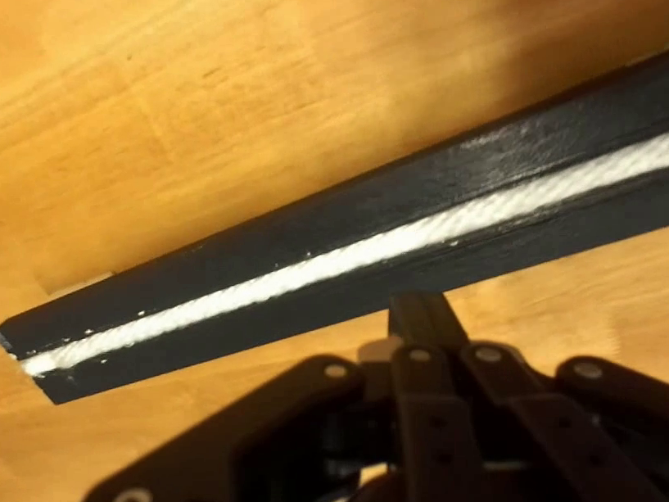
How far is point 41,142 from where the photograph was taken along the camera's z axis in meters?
0.37

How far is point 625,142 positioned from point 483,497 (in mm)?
204

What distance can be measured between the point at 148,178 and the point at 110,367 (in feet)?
0.39

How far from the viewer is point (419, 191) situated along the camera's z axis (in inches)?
10.67

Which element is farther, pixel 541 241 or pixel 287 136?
pixel 287 136

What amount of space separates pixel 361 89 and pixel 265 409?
0.24 meters

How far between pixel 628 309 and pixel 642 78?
0.15 m

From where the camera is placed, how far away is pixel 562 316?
0.35 m

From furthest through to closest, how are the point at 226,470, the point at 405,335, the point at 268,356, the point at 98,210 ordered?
the point at 268,356, the point at 98,210, the point at 405,335, the point at 226,470

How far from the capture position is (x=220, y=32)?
313 millimetres

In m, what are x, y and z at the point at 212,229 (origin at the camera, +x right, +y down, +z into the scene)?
(-0.077, -0.013, 0.374)

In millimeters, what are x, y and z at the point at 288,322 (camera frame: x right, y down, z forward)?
(-25, 39, 325)

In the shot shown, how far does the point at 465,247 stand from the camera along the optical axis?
0.28 m

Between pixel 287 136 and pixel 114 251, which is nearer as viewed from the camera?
pixel 287 136

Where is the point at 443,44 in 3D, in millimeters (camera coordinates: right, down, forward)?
(52, -99, 293)

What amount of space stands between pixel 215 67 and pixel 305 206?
0.10m

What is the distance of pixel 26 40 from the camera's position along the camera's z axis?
338mm

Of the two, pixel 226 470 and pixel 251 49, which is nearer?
pixel 226 470

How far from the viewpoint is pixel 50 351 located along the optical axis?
1.231ft

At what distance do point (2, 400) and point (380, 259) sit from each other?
1.306ft

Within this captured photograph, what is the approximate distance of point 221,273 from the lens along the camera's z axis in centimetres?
31.8

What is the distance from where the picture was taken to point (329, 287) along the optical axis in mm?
308

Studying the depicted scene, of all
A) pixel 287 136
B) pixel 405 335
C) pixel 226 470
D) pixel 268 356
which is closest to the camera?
pixel 226 470
